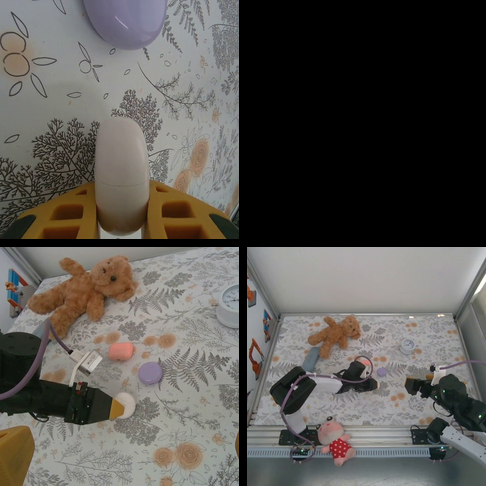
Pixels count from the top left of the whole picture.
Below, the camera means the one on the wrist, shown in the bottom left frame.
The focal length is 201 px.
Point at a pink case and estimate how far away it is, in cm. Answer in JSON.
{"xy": [120, 350], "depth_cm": 46.0}
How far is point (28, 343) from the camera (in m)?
0.28
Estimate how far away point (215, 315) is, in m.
0.44
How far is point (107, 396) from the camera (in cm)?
34.1
